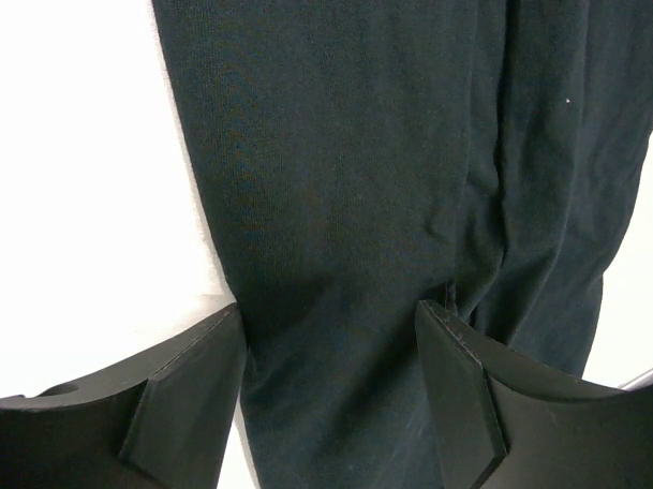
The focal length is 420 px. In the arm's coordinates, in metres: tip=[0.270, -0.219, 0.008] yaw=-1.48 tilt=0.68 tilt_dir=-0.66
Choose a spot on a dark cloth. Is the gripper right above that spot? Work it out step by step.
Dark cloth: at (389, 152)
Where the gripper would land: (320, 300)
Gap right in the image ≈ 0.030 m
Gap up in the image ≈ 0.051 m
Image right, in the arm's axes = (cos(yaw), sin(yaw)) = (cos(-1.48), sin(-1.48)) = (0.091, -0.996)
Image up, in the arm's axes = (-sin(yaw), cos(yaw)) = (0.996, 0.091)
Move = gap right × image right + gap up × image up = 0.030 × (0.091, -0.996) + 0.051 × (0.996, 0.091) = (0.054, -0.025) m
Target = tip + move = (0.270, -0.219) + (0.054, -0.025) = (0.324, -0.244) m
Distance to move = √(0.054² + (-0.025)²) = 0.060 m
Lined up (within 0.02 m)? 0.060 ≥ 0.02, so no
